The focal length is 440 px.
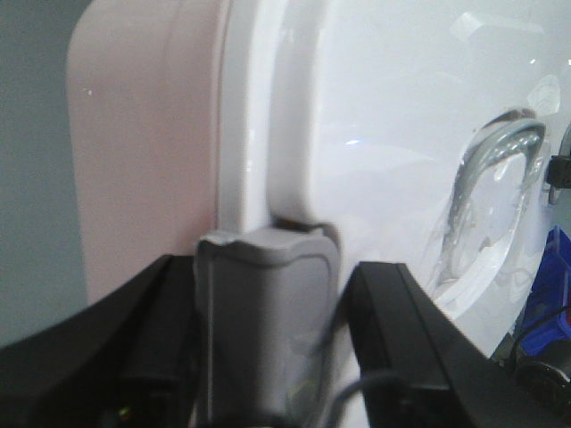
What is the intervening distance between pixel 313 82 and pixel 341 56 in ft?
0.04

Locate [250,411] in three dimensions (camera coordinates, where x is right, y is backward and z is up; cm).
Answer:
(-0.6, -9.9, -4.9)

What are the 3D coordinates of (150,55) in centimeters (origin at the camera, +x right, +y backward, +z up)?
(-2.9, -10.1, 3.2)

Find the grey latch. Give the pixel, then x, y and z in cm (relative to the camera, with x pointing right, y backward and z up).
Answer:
(263, 312), at (-0.2, -8.9, -2.4)

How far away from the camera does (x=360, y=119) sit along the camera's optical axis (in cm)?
10.6

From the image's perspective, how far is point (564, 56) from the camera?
225 mm

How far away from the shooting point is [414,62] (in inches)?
4.63

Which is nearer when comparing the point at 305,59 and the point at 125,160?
the point at 305,59

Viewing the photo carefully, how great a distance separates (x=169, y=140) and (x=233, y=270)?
35mm

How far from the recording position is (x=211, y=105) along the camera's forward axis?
0.300 ft

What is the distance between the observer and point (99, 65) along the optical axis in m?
0.11

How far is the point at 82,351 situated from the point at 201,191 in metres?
0.04

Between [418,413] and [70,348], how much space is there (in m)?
0.06

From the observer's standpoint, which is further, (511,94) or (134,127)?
(511,94)

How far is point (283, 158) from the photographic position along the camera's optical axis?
94 mm

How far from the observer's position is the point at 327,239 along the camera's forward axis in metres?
0.10

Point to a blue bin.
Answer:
(549, 295)

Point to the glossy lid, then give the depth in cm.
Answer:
(384,134), 11.6 cm

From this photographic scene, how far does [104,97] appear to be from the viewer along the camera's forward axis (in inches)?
4.50

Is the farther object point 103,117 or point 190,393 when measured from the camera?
point 103,117
